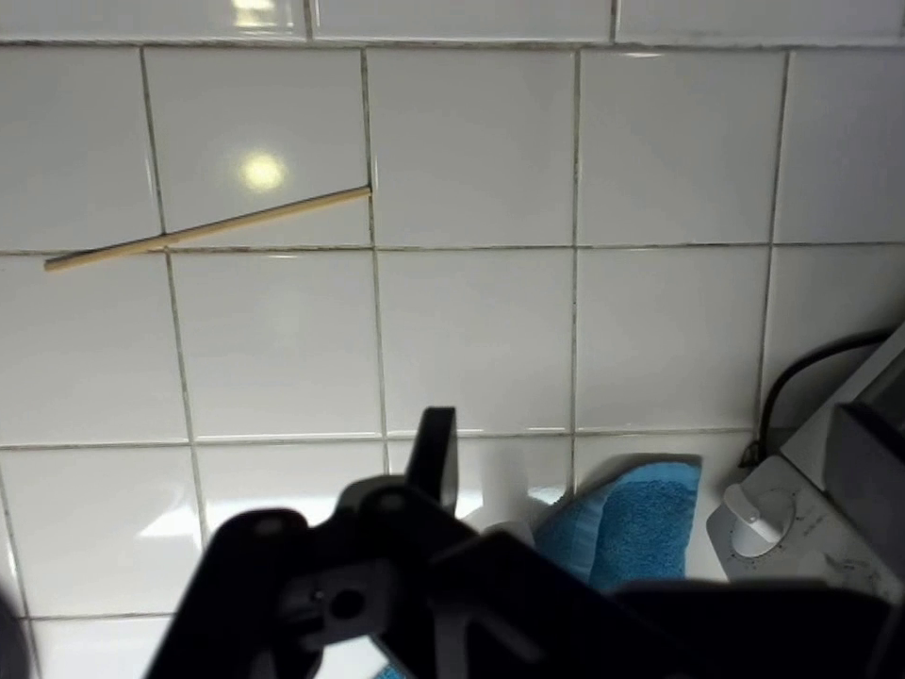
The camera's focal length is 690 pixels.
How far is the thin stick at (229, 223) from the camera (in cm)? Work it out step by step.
Actual size ≈ 18.2 cm
Edges: (44, 267), (371, 191)
Apparent size = √((371 - 44)² + (267 - 191)²) = 336 px
Distance = focal length × actual size / apparent size = 690 × 18.2 / 336 = 37.4 cm
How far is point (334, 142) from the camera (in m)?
0.368
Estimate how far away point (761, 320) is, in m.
0.405
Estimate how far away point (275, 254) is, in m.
0.380
